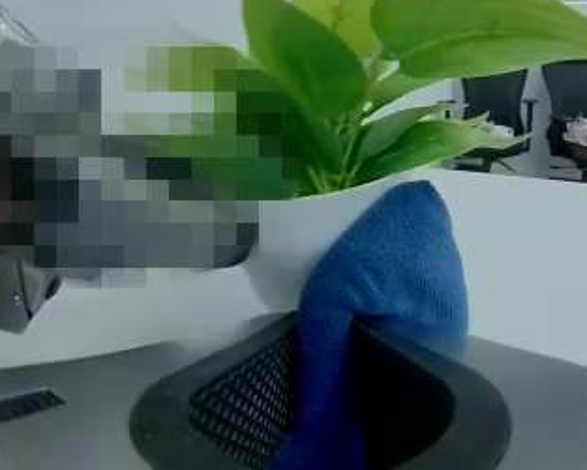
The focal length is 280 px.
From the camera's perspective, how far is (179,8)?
0.559m

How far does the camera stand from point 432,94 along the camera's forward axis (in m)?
1.603

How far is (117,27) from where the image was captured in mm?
496

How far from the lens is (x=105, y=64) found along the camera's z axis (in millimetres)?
514

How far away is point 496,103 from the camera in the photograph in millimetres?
1565

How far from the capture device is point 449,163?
2063mm

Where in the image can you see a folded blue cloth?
(377, 272)

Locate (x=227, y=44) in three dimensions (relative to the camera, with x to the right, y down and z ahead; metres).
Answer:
(-0.200, -0.517, 0.673)

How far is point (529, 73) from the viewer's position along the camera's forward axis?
54.75 inches

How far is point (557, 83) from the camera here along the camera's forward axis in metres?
1.209
